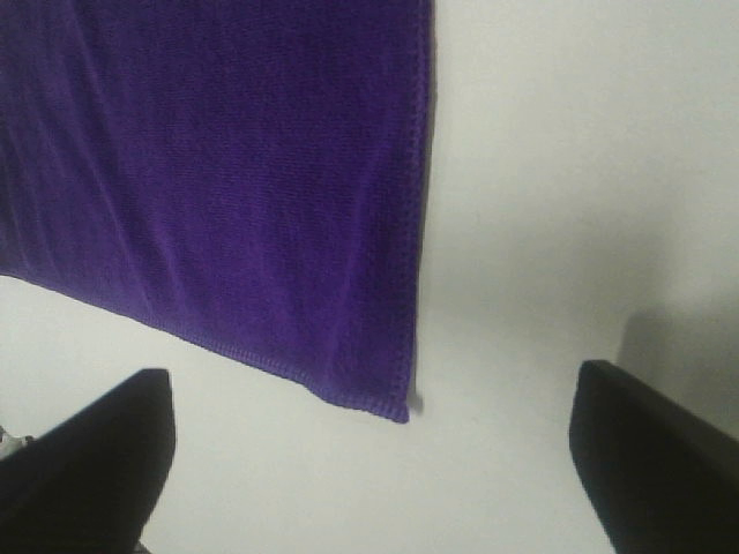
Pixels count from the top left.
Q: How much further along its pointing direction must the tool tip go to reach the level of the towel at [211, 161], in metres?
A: 0.110 m
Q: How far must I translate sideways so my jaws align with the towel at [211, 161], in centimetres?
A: left: 5.6 cm
